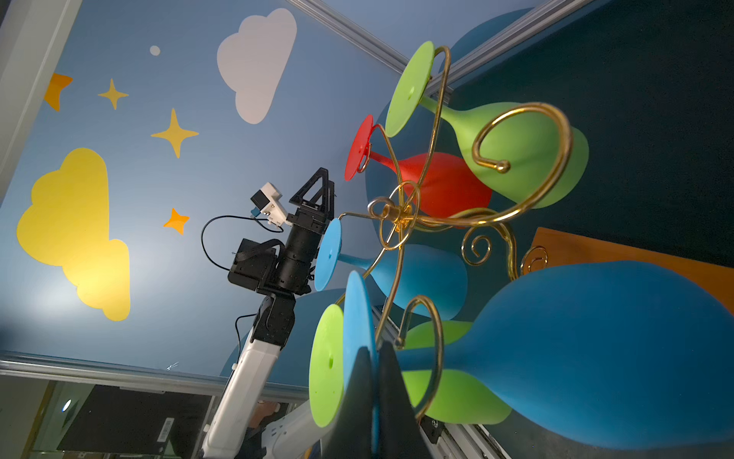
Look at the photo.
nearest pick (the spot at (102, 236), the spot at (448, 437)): the spot at (448, 437)
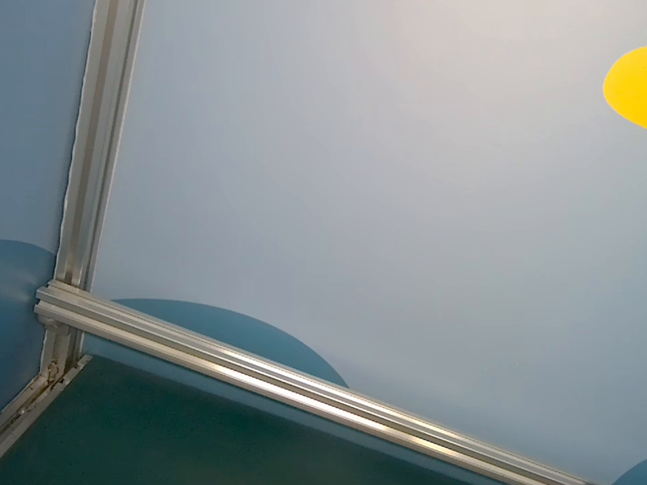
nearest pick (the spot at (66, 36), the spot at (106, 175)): the spot at (66, 36)
